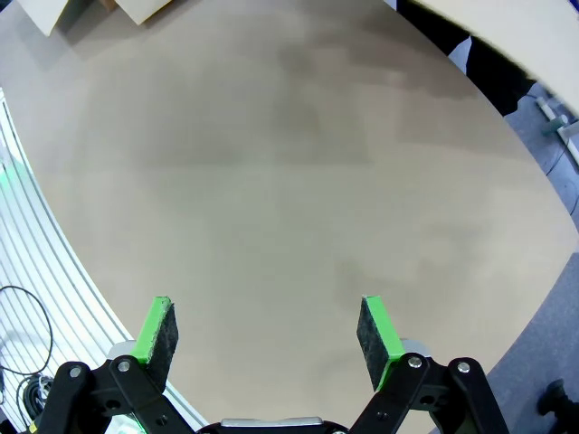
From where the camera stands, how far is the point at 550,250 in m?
0.383

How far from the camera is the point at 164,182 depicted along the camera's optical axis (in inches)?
15.19

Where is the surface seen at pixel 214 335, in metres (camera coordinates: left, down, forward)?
(0.088, 0.132, 0.363)

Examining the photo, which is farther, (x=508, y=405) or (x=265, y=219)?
(x=508, y=405)

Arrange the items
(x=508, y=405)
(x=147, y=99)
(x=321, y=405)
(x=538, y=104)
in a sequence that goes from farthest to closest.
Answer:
1. (x=538, y=104)
2. (x=508, y=405)
3. (x=147, y=99)
4. (x=321, y=405)

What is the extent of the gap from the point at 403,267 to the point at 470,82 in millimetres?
302

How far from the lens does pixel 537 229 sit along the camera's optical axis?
0.386m

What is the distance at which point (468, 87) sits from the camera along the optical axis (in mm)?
411

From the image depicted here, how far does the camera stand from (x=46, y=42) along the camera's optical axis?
1.382 ft

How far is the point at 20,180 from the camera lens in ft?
1.387

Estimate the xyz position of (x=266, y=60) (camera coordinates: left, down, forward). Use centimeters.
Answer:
(3.2, -21.9, 40.1)

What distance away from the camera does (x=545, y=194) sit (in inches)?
15.48

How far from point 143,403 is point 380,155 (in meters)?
0.377

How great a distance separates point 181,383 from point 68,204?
0.934 feet

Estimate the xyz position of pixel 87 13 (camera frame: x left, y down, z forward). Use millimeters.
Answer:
(374, -388, 428)

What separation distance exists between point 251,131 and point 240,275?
6.80 inches

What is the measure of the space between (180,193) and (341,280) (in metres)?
0.220

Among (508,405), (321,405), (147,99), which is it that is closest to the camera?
(321,405)

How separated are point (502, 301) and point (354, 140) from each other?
0.298 metres

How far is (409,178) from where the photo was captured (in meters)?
0.391

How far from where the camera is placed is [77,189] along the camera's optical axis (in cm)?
38.5

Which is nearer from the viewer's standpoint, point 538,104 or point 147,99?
point 147,99
